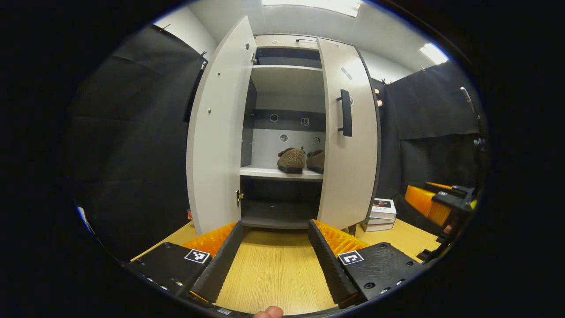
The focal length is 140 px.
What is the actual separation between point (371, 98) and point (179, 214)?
51.58 inches

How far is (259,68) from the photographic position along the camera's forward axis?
49.8cm

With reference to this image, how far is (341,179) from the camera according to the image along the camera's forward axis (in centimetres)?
43.5

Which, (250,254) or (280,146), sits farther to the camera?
(280,146)

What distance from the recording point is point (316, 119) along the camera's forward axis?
31.52 inches

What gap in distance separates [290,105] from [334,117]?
0.445m

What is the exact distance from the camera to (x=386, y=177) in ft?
3.464

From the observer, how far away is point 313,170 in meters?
0.591

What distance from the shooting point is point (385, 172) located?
1054 millimetres

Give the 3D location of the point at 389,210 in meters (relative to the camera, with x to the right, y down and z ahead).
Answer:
(0.598, 0.311, 0.571)

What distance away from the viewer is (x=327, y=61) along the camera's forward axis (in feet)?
1.312

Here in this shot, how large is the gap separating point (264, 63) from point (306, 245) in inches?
45.12

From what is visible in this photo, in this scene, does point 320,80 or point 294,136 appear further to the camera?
point 294,136

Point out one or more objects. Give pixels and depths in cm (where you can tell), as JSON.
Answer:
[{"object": "dark handle", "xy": [345, 113], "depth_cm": 38.6}, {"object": "white shoe cabinet", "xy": [287, 80], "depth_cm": 59.8}, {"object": "table", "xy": [274, 270]}]

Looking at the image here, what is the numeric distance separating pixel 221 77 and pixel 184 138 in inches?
32.57

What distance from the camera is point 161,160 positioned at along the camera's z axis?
638 mm

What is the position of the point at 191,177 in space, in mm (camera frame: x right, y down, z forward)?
(-155, 33, 207)

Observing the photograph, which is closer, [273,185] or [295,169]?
[295,169]
